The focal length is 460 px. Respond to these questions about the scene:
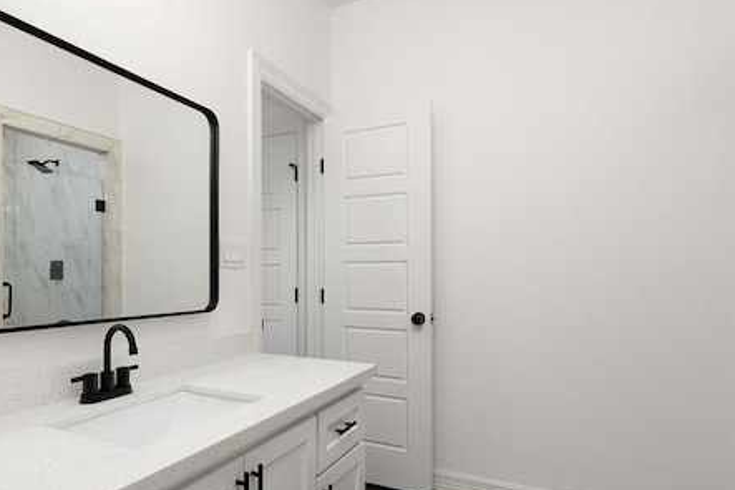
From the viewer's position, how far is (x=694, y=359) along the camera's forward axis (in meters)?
2.15

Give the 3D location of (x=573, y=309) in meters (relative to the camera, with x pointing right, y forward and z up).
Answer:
(1.00, 2.35, -0.33)

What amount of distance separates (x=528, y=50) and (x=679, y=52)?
0.64 m

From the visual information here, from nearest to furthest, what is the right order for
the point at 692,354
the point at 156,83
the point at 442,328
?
the point at 156,83
the point at 692,354
the point at 442,328

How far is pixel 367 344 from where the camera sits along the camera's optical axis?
8.57 ft

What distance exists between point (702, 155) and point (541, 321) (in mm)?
988

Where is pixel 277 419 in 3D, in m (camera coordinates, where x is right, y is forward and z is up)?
(-0.23, 1.14, -0.45)

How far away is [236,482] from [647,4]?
263 cm

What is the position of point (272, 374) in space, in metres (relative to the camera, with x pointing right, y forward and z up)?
(-0.34, 1.57, -0.46)

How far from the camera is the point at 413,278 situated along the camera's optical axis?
252 cm

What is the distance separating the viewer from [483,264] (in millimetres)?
2526

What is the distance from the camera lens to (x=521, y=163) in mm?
2485

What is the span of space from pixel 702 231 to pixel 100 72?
2.46m

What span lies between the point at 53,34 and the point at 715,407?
285 centimetres

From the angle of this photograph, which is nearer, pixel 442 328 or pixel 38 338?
pixel 38 338

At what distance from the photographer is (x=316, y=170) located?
111 inches

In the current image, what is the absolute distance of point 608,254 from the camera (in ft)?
7.58

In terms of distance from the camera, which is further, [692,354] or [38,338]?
[692,354]

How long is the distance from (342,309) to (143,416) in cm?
153

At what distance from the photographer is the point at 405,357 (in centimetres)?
252

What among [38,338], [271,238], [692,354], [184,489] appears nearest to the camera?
[184,489]

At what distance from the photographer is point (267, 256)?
131 inches

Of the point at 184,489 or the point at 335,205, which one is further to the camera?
the point at 335,205
